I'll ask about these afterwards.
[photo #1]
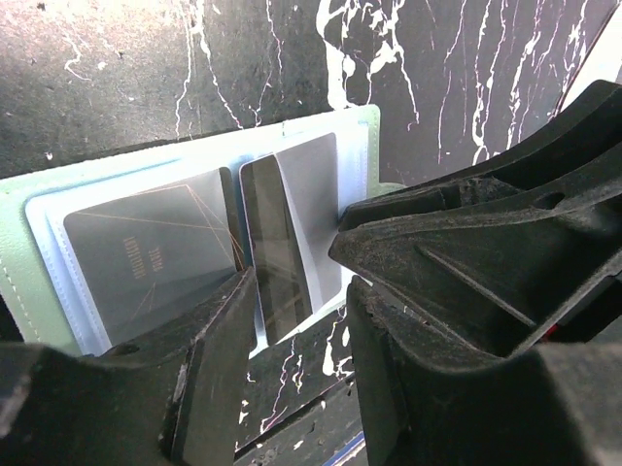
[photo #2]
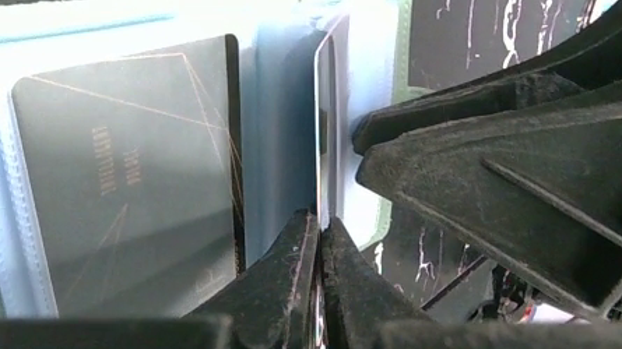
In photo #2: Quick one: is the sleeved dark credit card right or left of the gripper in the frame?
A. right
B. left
B
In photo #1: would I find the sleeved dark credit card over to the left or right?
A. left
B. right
A
